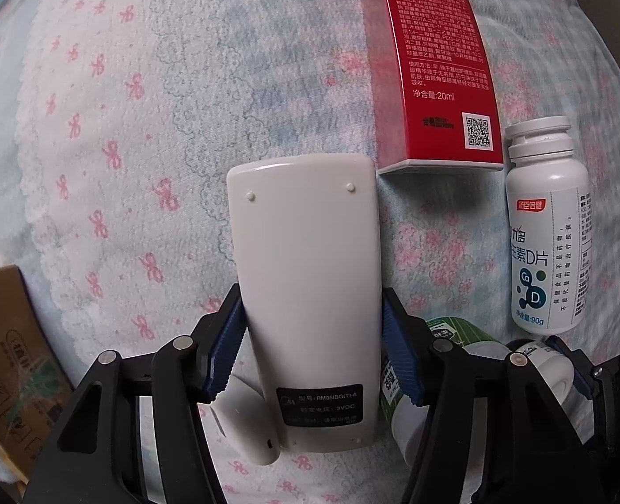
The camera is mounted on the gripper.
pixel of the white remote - (310, 284)
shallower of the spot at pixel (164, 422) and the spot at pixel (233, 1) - the spot at pixel (164, 422)
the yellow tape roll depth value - yellow tape roll not visible
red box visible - yes
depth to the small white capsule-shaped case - 12.1 centimetres
